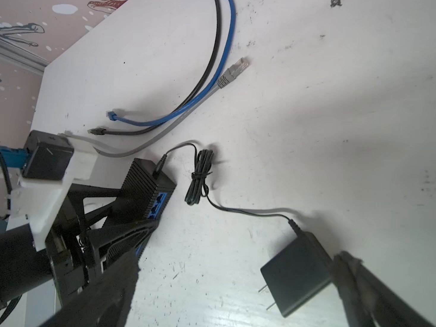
The TCP reaches the black power adapter at pixel column 295, row 277 after a tool-frame translation of 45 mm right, 62 mm down and 31 mm forward.
For the fingertips to be even with the black barrel plug at pixel column 158, row 166, the arm must advance 164 mm.
The lateral shift required before the jaws line up with the black barrel plug at pixel column 158, row 166 is 100 mm left.
